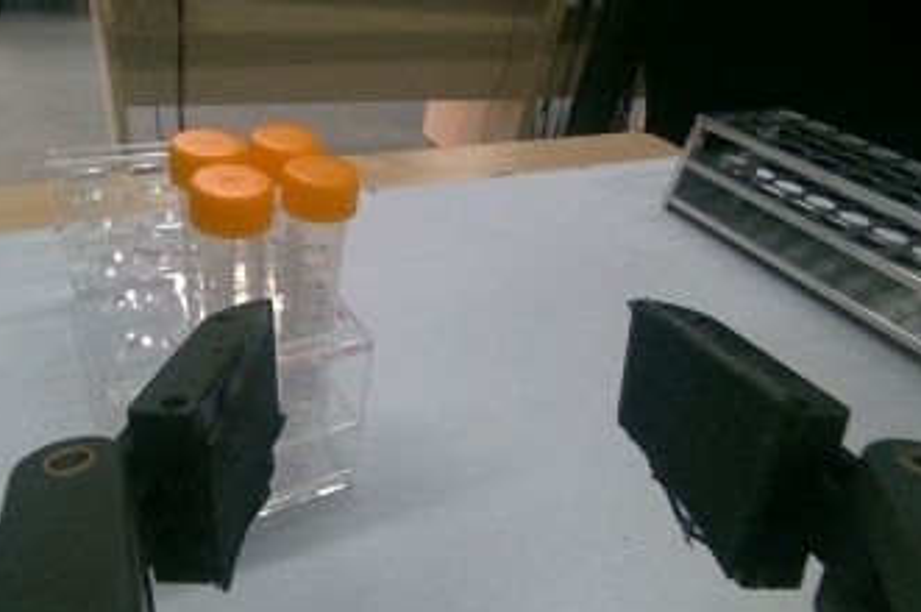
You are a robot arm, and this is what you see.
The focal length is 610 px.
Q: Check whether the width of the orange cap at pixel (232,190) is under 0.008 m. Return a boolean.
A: false
